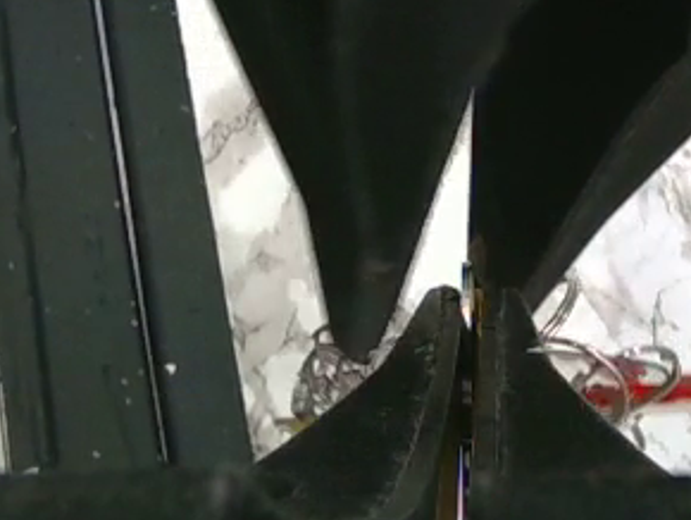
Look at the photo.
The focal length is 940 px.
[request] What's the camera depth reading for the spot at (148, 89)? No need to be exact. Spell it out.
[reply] forty-seven centimetres
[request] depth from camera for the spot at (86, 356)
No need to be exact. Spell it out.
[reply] forty-four centimetres
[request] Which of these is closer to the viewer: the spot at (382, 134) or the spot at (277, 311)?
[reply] the spot at (382, 134)
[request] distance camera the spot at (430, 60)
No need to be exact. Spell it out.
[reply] eleven centimetres
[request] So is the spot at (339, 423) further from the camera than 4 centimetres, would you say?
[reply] yep
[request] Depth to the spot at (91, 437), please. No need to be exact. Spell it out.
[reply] forty-three centimetres
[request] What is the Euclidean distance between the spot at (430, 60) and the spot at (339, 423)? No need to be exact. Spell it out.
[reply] four centimetres
